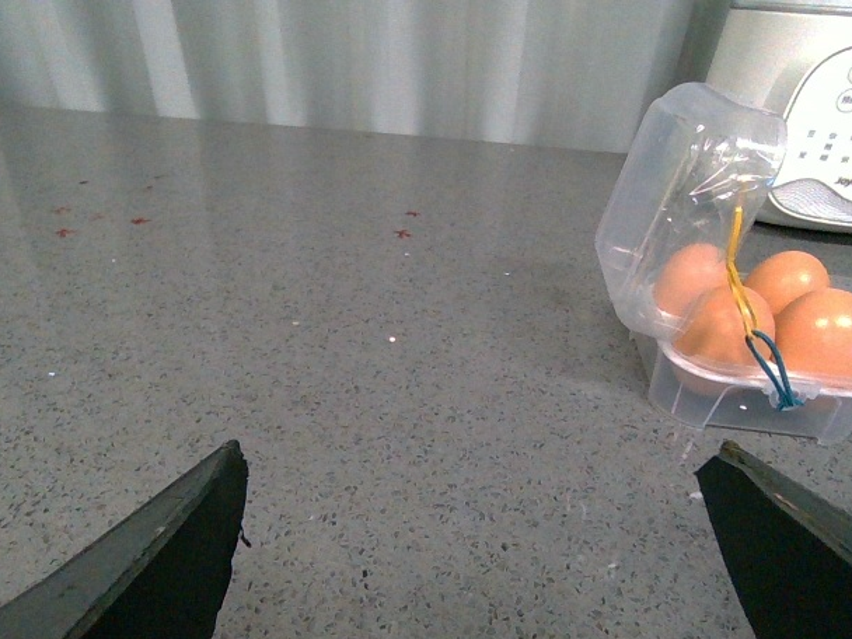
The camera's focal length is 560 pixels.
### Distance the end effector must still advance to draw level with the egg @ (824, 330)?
About 5.4 inches along the axis.

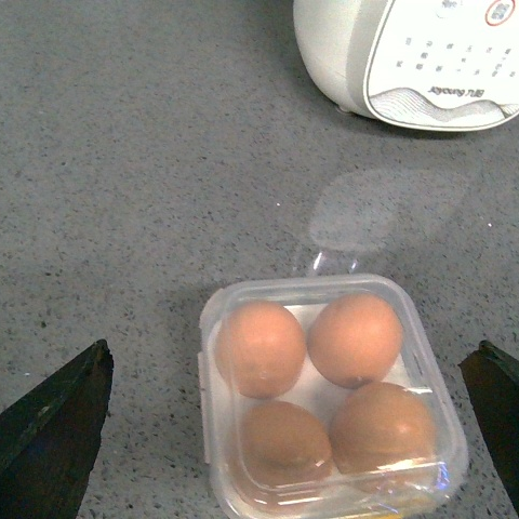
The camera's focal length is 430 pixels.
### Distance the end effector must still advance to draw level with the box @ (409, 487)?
About 0.9 inches along the axis.

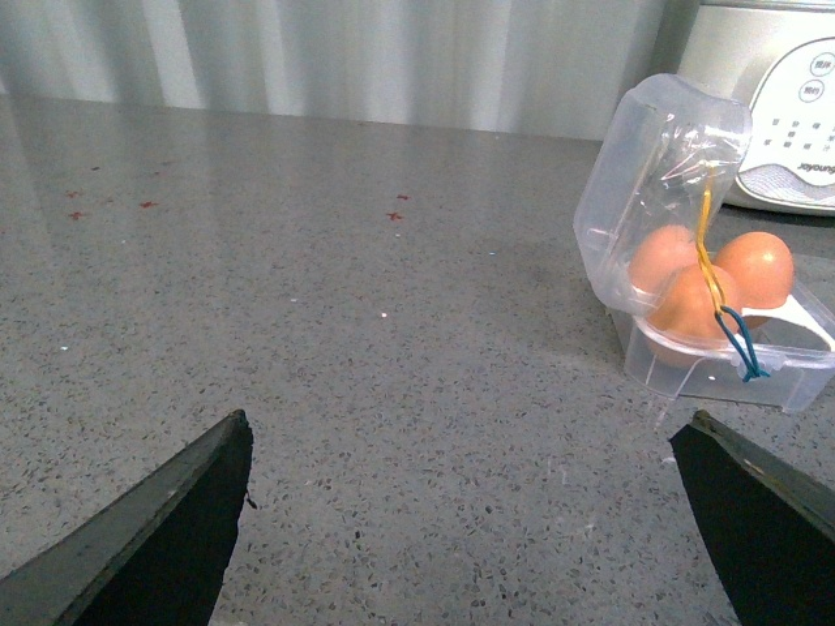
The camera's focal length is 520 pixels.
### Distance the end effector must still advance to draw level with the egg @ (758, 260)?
About 7.1 inches along the axis.

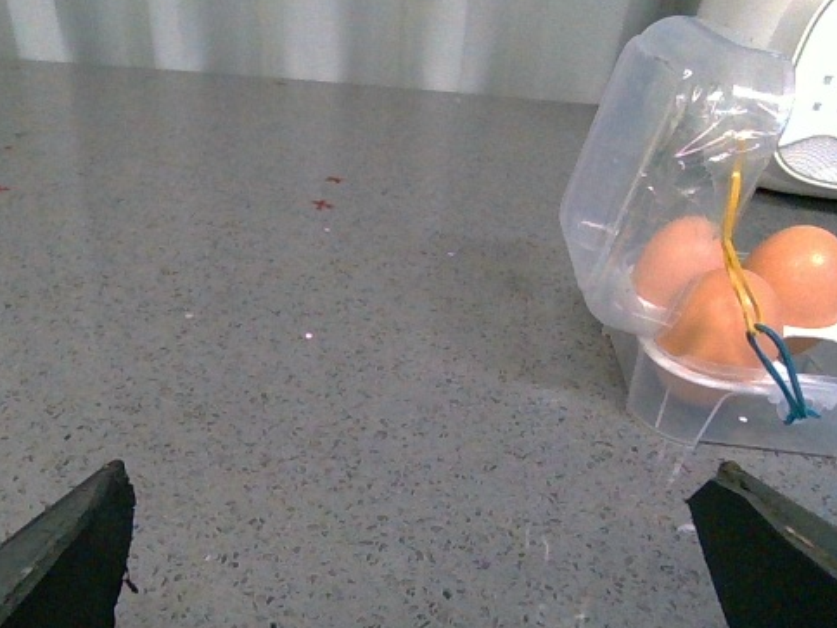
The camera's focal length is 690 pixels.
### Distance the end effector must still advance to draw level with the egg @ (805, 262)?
About 7.1 inches along the axis.

